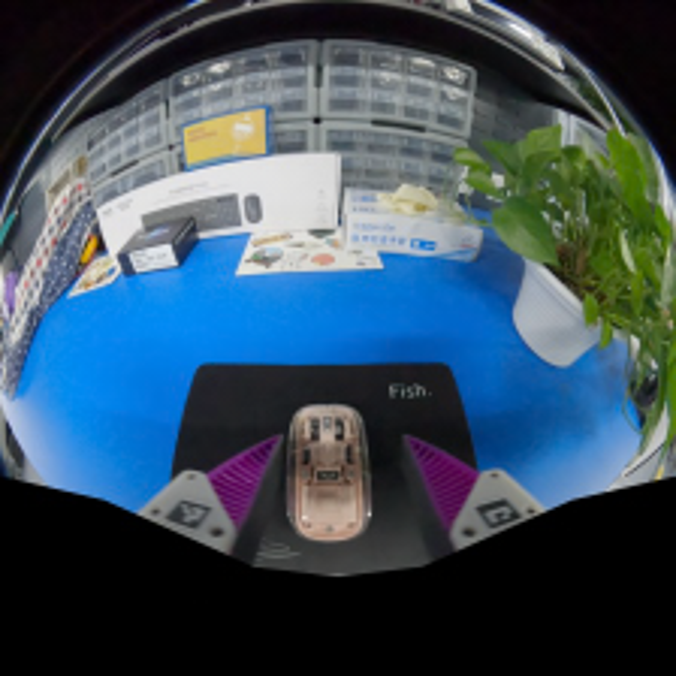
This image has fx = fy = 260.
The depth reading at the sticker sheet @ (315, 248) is 40.0 centimetres.
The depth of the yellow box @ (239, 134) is 29.5 centimetres.
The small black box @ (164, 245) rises 5.5 centimetres from the table.
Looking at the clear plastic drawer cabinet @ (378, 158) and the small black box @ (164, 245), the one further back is the clear plastic drawer cabinet.
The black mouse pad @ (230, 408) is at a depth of 21.7 centimetres.
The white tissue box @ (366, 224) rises 7.1 centimetres from the table.
